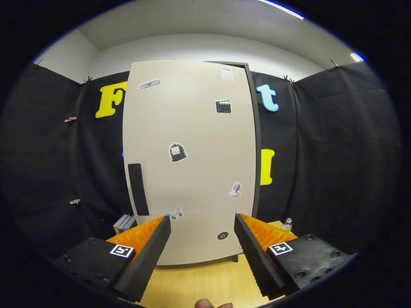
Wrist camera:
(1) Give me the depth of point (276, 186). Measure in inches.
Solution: approx. 32.0 inches
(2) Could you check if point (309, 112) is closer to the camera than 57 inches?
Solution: yep
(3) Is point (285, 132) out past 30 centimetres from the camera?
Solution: yep
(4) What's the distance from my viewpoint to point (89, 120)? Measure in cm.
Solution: approx. 63.1 centimetres
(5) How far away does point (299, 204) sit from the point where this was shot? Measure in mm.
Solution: approx. 765 millimetres
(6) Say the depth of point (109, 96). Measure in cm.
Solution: approx. 64.3 centimetres
